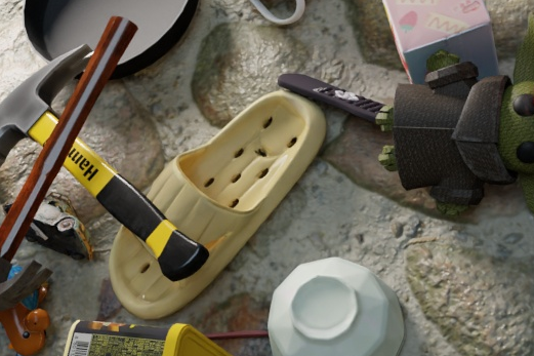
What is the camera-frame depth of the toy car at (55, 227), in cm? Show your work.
Edge pixels: (28, 228), (93, 254)
Actual size parallel to the image plane ≈ 6.8 cm
Size in the image = √((93 − 28)² + (254 − 228)²) = 70 px
Focal length ≈ 940 px
Distance = focal length × actual size ÷ size in the image = 940 × 6.8 ÷ 70 = 91.3 cm
